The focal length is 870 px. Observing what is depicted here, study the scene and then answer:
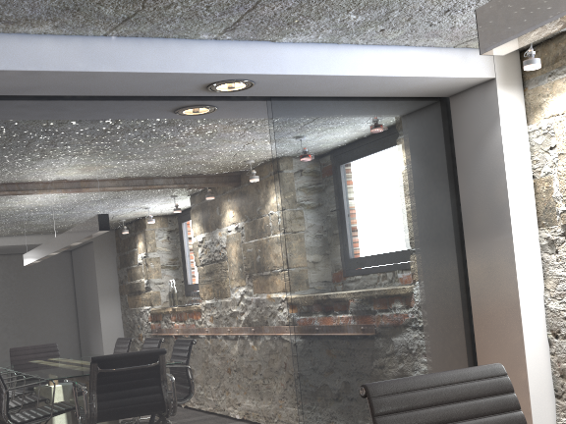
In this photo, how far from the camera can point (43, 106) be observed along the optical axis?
12.0 ft

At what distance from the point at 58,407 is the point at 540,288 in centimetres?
228

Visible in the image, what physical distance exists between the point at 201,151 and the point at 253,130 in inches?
11.0

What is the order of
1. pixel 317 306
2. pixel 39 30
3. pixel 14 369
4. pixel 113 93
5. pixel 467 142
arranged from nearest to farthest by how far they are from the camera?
pixel 39 30, pixel 14 369, pixel 113 93, pixel 317 306, pixel 467 142

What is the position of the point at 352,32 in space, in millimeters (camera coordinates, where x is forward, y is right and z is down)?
(3694, 287, -742)

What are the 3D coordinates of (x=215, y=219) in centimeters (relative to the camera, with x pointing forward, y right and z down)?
(392, -30, 3)

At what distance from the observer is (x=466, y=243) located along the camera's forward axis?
14.5ft

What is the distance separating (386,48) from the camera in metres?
3.94

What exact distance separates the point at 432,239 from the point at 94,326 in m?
1.75

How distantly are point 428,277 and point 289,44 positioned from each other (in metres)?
1.39

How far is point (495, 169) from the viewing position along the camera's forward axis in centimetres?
421

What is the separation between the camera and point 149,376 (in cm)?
370

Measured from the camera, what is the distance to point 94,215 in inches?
145

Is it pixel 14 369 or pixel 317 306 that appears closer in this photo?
pixel 14 369

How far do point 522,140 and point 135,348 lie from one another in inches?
81.3

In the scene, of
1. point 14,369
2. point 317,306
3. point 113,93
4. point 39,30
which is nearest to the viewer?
point 39,30

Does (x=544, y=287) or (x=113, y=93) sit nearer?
(x=113, y=93)

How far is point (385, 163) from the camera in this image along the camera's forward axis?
14.2ft

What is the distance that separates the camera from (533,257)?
4.15m

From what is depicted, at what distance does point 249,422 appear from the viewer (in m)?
3.86

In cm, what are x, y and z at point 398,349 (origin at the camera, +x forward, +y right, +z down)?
(421, 56, 67)

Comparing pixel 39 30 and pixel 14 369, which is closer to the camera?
pixel 39 30

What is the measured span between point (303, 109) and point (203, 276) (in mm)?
936
